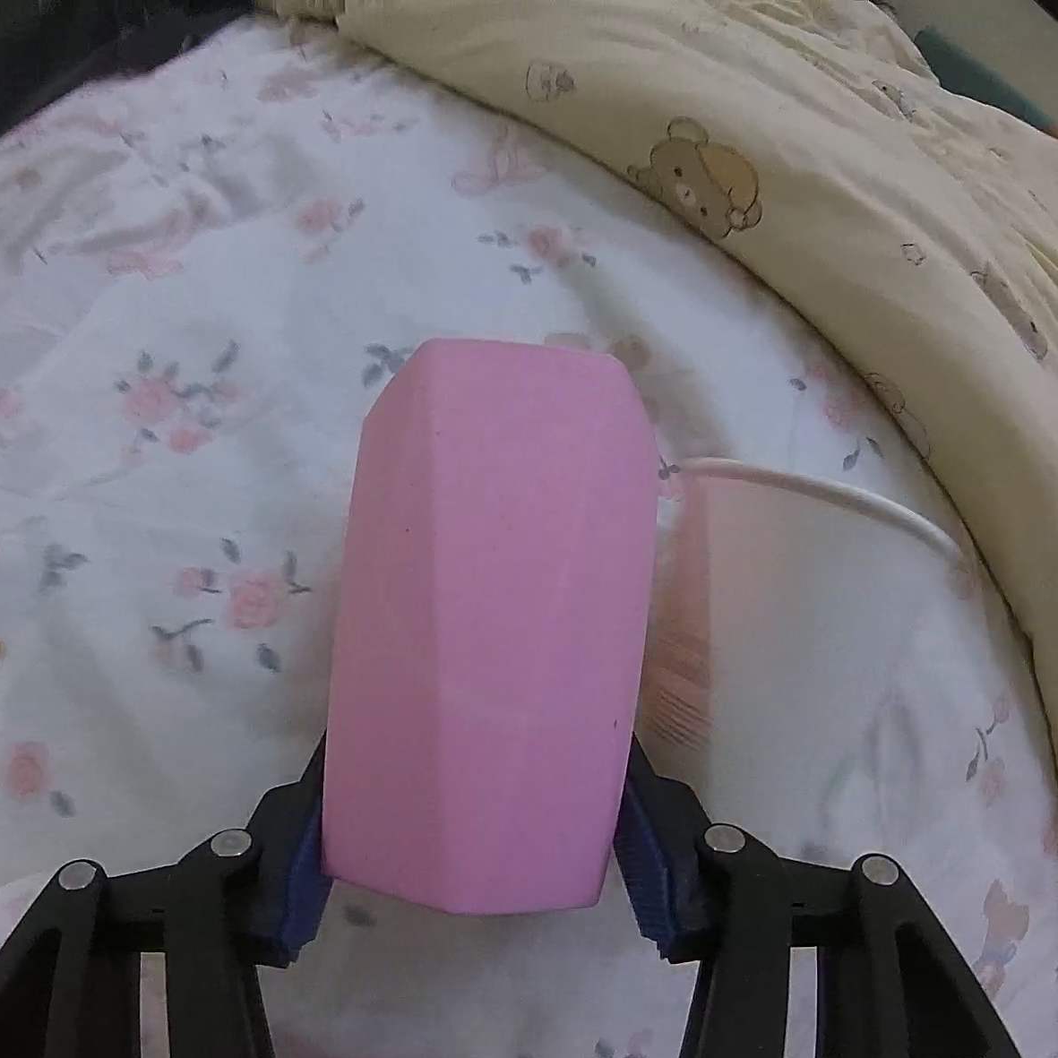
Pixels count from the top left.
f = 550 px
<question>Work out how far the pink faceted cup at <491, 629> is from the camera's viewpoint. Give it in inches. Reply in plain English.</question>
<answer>The pink faceted cup at <491, 629> appears at a camera distance of 3.1 inches.</answer>
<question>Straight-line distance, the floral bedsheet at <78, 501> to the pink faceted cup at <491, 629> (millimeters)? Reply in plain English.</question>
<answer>distance from the floral bedsheet at <78, 501> to the pink faceted cup at <491, 629> is roughly 163 millimeters</answer>
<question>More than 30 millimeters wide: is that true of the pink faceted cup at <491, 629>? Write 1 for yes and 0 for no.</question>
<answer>1</answer>
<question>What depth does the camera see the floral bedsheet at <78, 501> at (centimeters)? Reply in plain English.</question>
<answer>The floral bedsheet at <78, 501> sits 15.3 centimeters from the camera.</answer>
